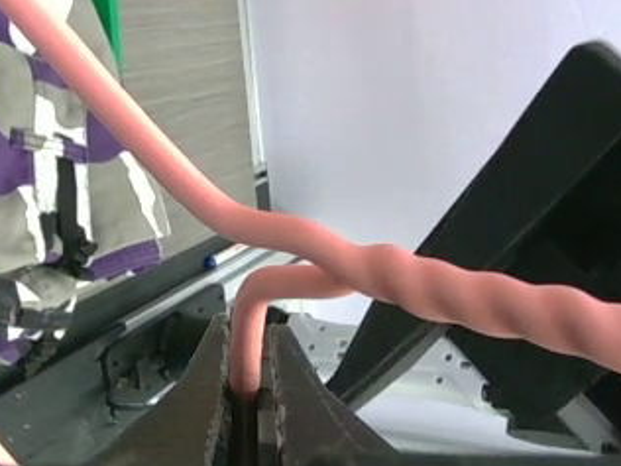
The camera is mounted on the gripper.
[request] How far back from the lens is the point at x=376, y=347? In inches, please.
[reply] 7.3 in.
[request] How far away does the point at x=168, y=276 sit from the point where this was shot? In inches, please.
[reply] About 30.2 in.
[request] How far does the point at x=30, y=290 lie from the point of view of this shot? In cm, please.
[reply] The camera is 43.7 cm from the point at x=30, y=290.
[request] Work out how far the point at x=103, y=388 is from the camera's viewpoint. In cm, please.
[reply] It's 67.3 cm away.
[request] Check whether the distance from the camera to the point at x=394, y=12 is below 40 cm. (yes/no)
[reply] No
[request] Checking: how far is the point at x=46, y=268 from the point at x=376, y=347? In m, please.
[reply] roughly 0.319 m
